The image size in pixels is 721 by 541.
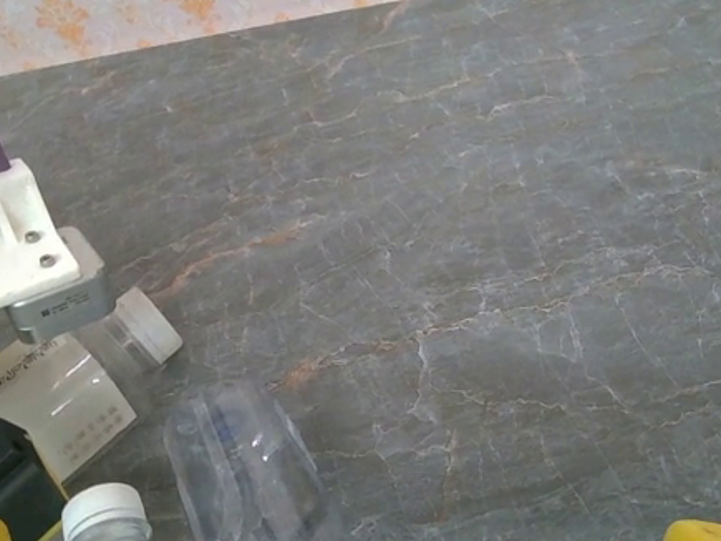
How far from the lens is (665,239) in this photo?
31.5 centimetres

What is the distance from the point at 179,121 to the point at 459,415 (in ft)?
1.099

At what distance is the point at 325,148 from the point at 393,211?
0.083 metres

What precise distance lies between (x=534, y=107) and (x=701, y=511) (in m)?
0.250

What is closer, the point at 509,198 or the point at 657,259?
the point at 657,259

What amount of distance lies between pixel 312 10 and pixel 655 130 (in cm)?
31.0

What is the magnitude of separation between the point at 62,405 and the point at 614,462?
0.809 feet

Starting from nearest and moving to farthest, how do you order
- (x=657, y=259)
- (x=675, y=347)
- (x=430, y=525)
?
(x=430, y=525) → (x=675, y=347) → (x=657, y=259)

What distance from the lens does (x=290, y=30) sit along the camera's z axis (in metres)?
0.542

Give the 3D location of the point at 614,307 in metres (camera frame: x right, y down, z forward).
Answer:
(0.115, 0.017, 0.298)

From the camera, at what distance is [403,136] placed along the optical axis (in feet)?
1.363

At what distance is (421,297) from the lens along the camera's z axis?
33.0 cm

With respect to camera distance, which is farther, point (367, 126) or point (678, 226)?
point (367, 126)

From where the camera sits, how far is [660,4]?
433mm

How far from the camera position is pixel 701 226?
0.314 m

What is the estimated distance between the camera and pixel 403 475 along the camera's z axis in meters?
0.272

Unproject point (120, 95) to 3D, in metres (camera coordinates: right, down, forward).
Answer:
(-0.206, -0.150, 0.554)

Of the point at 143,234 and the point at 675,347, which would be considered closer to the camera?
the point at 675,347

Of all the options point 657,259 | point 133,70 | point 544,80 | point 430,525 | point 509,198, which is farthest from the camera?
point 133,70

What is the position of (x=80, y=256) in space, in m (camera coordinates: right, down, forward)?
(-0.115, -0.006, 0.261)

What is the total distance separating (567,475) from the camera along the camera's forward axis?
25.5cm

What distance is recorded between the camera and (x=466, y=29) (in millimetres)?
474

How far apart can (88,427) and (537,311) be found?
0.224 meters
